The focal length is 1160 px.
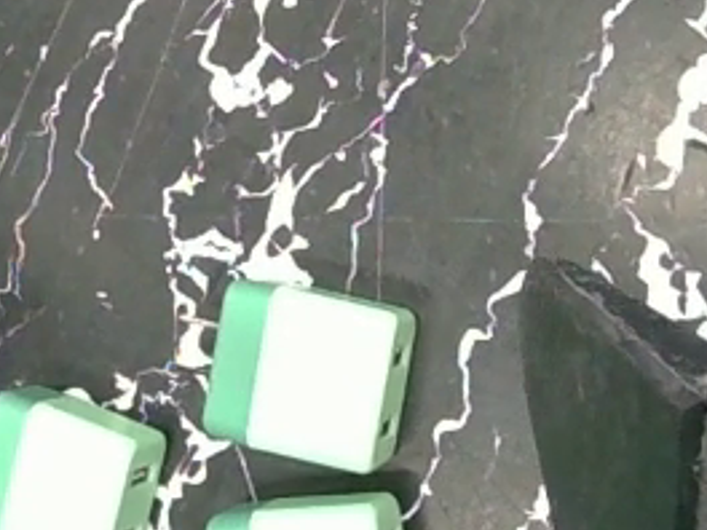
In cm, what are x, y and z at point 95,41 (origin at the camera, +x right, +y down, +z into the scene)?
(-7.8, -6.7, 33.9)

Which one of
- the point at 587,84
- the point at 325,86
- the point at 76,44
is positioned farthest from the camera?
the point at 76,44

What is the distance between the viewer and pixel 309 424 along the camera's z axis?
29.0 centimetres

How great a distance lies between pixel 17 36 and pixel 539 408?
10.04 inches

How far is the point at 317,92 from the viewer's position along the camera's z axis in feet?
1.040

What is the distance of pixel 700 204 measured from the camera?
286 millimetres

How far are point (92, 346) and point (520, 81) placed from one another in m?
0.144

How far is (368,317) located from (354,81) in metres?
0.067

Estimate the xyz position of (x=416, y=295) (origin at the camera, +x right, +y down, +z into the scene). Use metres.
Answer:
(0.016, 0.007, 0.309)

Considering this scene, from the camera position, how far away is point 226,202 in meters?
0.325

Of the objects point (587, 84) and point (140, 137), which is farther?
point (140, 137)

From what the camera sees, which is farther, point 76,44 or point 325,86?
point 76,44

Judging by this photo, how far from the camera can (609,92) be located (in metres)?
0.293

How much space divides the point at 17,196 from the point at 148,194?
45 millimetres

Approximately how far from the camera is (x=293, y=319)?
0.956 ft

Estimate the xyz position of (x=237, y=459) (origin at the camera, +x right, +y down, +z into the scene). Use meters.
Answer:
(-0.033, 0.053, 0.324)

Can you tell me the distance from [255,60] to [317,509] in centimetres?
12.2

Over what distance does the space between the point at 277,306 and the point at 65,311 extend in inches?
3.26

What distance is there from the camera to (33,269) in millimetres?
345

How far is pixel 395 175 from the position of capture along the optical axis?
12.21 inches

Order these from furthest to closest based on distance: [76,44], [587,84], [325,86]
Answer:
[76,44], [325,86], [587,84]

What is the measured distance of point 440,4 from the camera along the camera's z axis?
0.306 meters
